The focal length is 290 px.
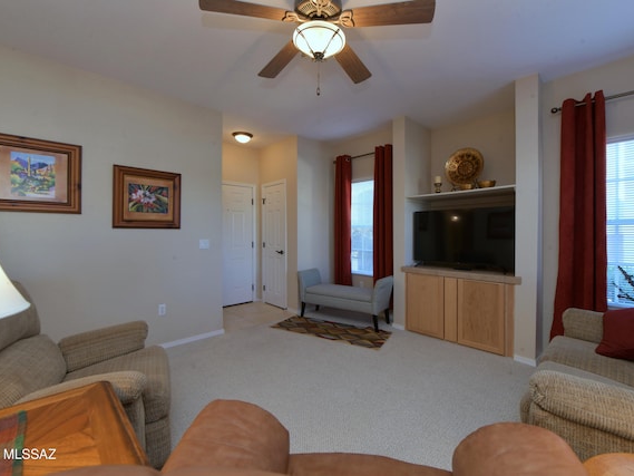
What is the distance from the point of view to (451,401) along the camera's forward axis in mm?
2127

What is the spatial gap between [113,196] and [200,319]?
1.57 m

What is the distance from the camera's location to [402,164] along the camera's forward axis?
367 centimetres

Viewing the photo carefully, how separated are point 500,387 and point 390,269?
76.0 inches

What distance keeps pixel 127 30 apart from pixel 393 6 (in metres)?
1.86

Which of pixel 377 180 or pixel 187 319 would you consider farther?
pixel 377 180

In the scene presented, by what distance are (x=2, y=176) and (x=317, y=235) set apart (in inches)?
138

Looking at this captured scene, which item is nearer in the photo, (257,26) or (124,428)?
(124,428)

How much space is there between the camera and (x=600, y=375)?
5.22ft

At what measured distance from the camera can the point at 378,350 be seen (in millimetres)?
3062

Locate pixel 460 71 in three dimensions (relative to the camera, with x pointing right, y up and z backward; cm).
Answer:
(129, 149, -265)

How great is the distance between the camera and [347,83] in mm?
2822

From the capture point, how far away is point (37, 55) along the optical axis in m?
2.39

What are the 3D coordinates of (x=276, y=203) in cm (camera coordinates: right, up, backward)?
(-66, 56, -480)

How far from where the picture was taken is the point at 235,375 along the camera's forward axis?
251 cm

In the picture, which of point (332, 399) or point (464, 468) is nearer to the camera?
point (464, 468)

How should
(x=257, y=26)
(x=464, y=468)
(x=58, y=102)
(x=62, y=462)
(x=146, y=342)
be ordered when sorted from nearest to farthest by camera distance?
(x=62, y=462) → (x=464, y=468) → (x=257, y=26) → (x=58, y=102) → (x=146, y=342)

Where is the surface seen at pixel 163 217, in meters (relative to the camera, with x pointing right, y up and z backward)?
(-1.63, 0.21, -3.10)

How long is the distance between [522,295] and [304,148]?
3.34 metres

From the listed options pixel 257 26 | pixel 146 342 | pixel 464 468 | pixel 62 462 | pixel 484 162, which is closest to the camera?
pixel 62 462

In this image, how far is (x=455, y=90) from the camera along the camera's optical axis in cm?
300

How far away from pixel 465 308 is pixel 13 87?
4.51 meters

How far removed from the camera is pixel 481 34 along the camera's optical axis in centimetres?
214
